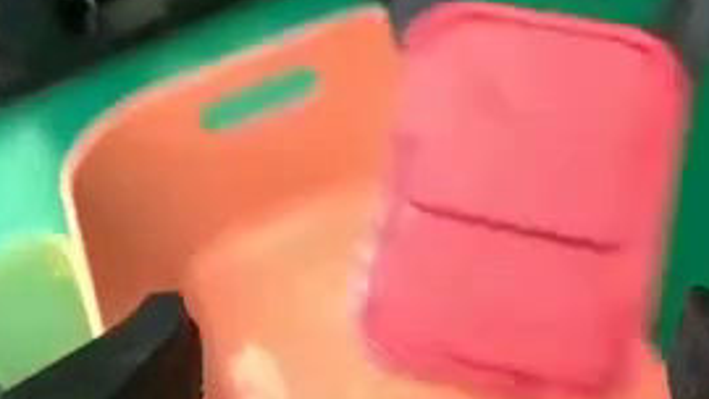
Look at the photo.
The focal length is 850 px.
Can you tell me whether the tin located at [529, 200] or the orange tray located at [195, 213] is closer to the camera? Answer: tin
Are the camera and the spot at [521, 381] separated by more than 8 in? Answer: no
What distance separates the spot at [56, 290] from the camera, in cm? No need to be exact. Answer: 30
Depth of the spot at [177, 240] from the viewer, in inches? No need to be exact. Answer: 13
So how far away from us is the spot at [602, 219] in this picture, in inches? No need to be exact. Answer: 5
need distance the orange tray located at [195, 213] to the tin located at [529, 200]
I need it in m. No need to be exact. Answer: 0.22
